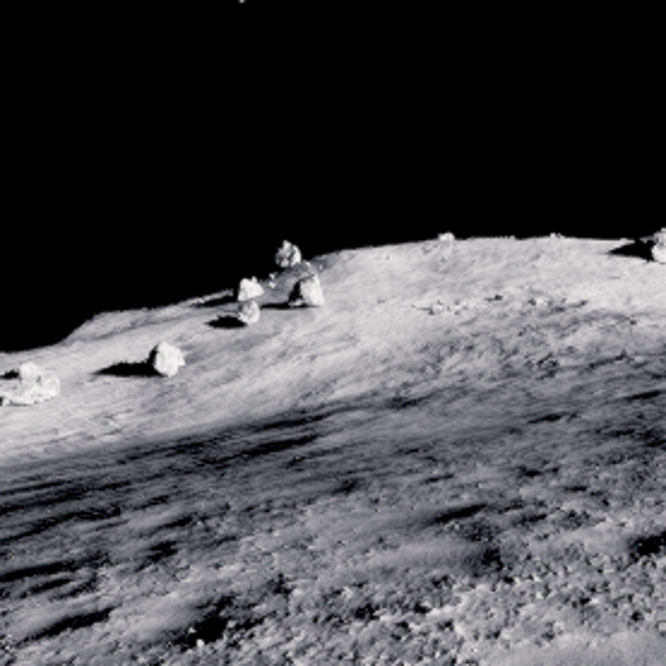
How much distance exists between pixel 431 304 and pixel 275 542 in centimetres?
5713

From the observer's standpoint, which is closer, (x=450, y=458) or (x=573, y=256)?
(x=450, y=458)

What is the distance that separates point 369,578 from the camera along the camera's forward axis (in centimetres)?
536

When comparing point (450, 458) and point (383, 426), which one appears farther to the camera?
point (383, 426)

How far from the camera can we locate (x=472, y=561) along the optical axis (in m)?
5.60

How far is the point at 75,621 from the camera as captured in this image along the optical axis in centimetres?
481

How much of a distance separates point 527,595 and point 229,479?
27.2ft

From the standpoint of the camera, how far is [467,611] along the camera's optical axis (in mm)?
4507

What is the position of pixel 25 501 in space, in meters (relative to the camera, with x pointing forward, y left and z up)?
(13.14, 5.63, -3.06)

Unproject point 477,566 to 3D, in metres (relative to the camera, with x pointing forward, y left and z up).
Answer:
(5.47, -1.00, -1.66)

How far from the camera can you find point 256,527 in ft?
24.9

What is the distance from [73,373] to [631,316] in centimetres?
3482

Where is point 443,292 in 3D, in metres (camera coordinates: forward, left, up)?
(67.93, -8.53, 2.66)

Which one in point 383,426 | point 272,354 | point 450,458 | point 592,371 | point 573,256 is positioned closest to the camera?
point 450,458

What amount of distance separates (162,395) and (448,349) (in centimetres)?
1636

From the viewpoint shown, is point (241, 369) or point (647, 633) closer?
point (647, 633)

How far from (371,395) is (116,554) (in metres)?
29.4

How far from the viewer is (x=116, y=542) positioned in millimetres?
7565

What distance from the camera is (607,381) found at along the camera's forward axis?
84.2ft

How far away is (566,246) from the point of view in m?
85.4

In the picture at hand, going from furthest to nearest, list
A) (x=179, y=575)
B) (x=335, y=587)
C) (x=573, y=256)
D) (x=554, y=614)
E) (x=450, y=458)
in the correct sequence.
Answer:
(x=573, y=256)
(x=450, y=458)
(x=179, y=575)
(x=335, y=587)
(x=554, y=614)

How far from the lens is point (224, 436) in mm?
26003

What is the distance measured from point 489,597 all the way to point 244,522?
372cm
